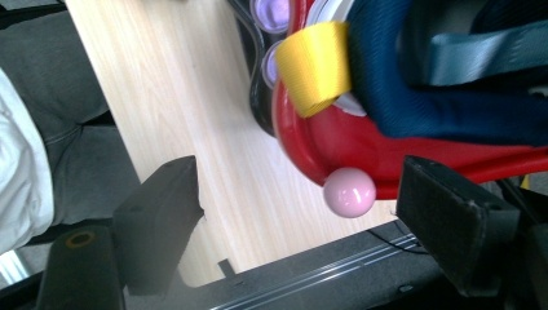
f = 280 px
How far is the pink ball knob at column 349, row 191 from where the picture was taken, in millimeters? Approximately 164 mm
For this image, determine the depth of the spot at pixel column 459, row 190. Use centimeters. Approximately 7.3 cm
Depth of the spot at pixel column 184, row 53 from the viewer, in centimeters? Approximately 45.1 cm
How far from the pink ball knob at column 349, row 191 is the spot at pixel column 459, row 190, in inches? Approximately 3.6 in
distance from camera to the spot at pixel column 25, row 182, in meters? Approximately 0.487 m
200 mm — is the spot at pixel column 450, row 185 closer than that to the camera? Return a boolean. True
